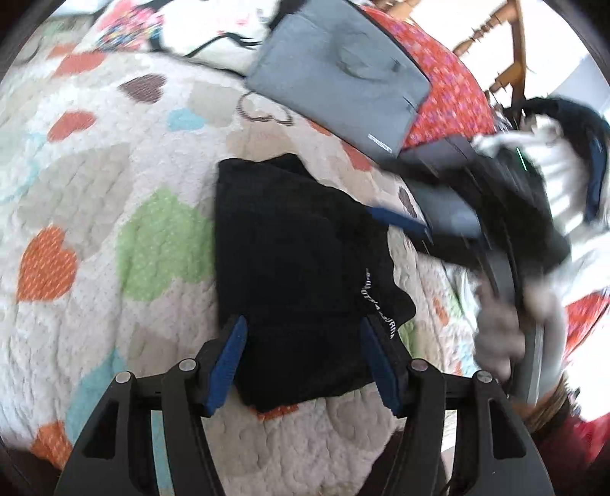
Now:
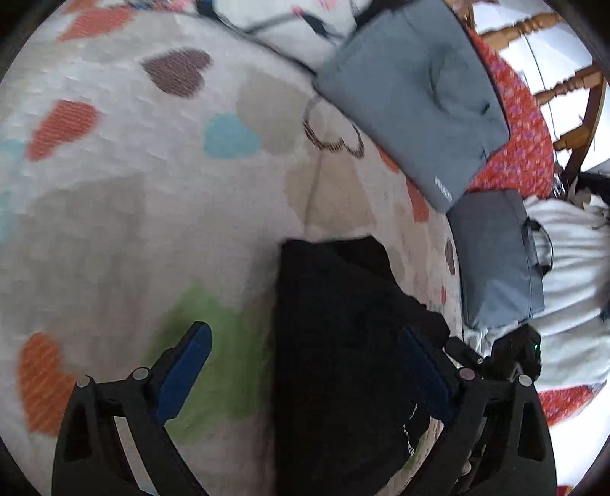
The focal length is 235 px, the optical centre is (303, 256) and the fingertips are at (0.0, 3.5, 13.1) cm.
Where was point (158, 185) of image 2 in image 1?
[138, 147]
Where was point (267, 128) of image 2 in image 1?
[210, 114]
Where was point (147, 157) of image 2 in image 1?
[130, 135]
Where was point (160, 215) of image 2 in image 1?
[141, 161]
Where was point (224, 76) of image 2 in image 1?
[176, 88]
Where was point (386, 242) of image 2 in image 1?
[320, 175]
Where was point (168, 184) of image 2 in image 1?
[145, 146]
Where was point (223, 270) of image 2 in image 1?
[183, 184]
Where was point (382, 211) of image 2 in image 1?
[314, 156]
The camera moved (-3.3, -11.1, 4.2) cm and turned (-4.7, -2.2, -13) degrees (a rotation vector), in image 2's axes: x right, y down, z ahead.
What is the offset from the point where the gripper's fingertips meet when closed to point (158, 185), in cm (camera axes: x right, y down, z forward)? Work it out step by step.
Match in image 1: (138, 147)
Lens distortion: too large to triangulate
Depth ≈ 12.8 cm
Right of the camera ≈ -9.6 cm
Down from the camera ≈ -4.7 cm
Offset = (right, down, depth) - fingertips = (-9.6, -4.7, 12.8) - (0.0, 3.5, 13.1) = (-9.6, -8.2, -0.3) cm
Between the fingers? no
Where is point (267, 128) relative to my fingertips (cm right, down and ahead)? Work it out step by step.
Match in image 1: (210, 114)
Lens distortion: too large to triangulate
Depth ≈ 19.9 cm
Right of the camera ≈ -3.4 cm
Down from the camera ≈ -12.3 cm
Offset = (right, down, depth) - fingertips = (-3.4, -12.3, 19.9) - (0.0, 3.5, 13.1) = (-3.4, -15.8, 6.8) cm
Between the fingers? no
